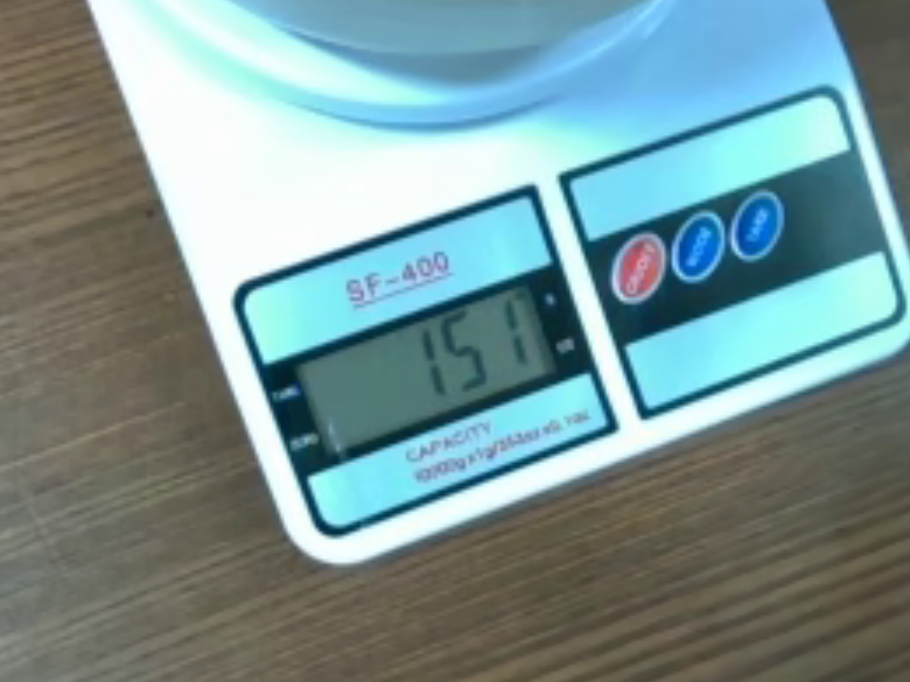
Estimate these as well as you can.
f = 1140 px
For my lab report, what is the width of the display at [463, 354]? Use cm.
2.0
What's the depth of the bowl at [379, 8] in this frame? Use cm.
17.1
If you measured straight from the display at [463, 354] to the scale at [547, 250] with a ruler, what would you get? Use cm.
2.9
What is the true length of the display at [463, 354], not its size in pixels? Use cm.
5.1
